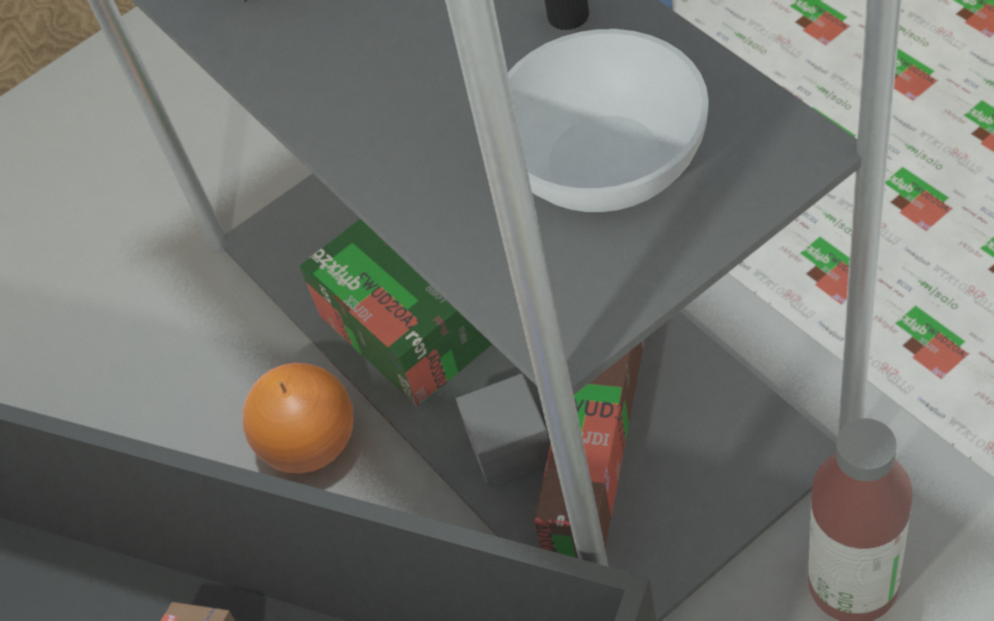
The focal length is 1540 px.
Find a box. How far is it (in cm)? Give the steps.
Position in the image: (390, 313)
Endpoints: (320, 248), (454, 375)
Size in pixels = √((454 − 320)² + (375 − 248)²) = 185 px
Real size ≈ 12.5 cm
Depth = focal length × real size ÷ size in pixels = 1540 × 12.5 ÷ 185 = 104.1 cm
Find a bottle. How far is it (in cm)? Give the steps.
Position in the image: (859, 524)
Endpoints: (811, 517), (908, 521)
Size in pixels = √((908 − 811)² + (521 − 517)²) = 97 px
Real size ≈ 5.1 cm
Depth = focal length × real size ÷ size in pixels = 1540 × 5.1 ÷ 97 = 81.0 cm
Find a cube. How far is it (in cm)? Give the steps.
Position in the image: (505, 430)
Endpoints: (489, 386), (523, 474)
Size in pixels = √((523 − 489)² + (474 − 386)²) = 94 px
Real size ≈ 6.1 cm
Depth = focal length × real size ÷ size in pixels = 1540 × 6.1 ÷ 94 = 99.9 cm
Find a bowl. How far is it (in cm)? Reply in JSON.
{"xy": [607, 117], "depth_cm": 76.1}
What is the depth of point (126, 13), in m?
1.315
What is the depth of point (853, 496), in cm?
80.5
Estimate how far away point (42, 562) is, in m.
1.014
